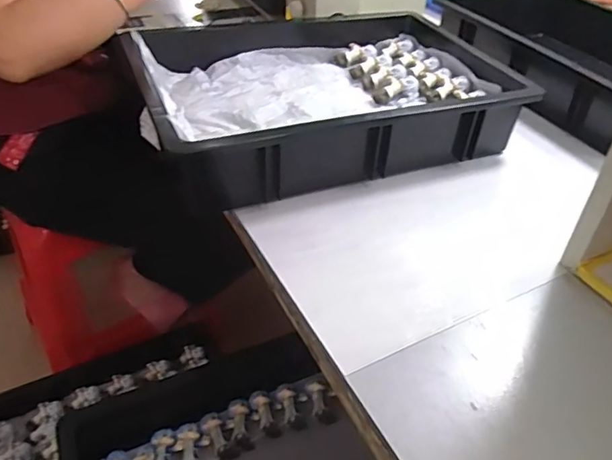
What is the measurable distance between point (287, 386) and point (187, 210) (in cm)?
44.0

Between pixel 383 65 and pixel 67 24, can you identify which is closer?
pixel 67 24

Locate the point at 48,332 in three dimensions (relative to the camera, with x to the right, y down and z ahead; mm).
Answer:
(-561, 224, 1177)

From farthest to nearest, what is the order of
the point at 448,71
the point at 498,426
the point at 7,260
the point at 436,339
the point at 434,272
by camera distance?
the point at 7,260
the point at 448,71
the point at 434,272
the point at 436,339
the point at 498,426

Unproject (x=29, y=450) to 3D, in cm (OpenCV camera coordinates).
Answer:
(-46.6, 37.3, 91.6)

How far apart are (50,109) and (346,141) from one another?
0.666 metres

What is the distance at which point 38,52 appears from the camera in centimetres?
61.7

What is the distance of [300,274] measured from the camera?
476 mm

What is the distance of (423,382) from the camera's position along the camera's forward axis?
1.278 feet

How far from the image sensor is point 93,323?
3.859 ft

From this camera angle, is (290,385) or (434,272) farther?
(290,385)

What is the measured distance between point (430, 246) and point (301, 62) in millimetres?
376

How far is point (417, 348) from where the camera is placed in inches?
16.33

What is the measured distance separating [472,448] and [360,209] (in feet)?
0.909

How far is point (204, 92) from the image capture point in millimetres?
670

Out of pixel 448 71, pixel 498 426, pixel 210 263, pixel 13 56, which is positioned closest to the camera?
pixel 498 426

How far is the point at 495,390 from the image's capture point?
389 millimetres

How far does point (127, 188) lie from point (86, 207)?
105 millimetres

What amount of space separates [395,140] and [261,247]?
0.623 feet

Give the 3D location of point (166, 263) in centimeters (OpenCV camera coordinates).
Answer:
(-28.9, 7.0, 110.1)

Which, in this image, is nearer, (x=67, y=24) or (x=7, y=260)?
(x=67, y=24)

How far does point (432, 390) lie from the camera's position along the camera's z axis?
384mm

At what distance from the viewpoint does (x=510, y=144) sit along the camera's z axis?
2.149ft
